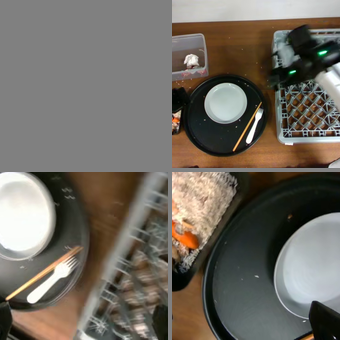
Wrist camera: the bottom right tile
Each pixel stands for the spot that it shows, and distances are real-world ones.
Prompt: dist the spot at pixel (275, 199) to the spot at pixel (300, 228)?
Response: ~0.056 m

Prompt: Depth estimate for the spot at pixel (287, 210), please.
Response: ~0.235 m

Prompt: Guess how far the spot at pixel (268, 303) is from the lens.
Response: ~0.277 m

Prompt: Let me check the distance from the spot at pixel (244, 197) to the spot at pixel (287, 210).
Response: ~0.069 m

